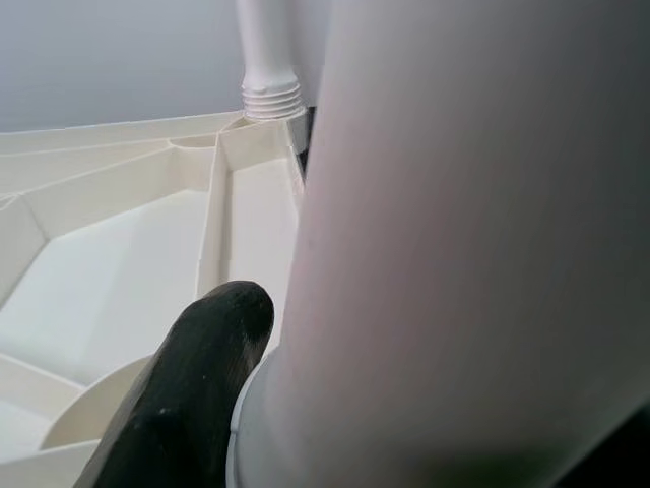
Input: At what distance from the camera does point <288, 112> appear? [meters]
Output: 0.341
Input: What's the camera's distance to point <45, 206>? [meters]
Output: 0.287
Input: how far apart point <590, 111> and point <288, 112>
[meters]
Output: 0.316
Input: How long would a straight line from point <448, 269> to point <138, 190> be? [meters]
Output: 0.301
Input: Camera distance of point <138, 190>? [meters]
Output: 0.306
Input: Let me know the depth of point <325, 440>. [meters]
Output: 0.063
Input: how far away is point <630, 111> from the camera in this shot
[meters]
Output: 0.043
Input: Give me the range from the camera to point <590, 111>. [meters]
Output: 0.044
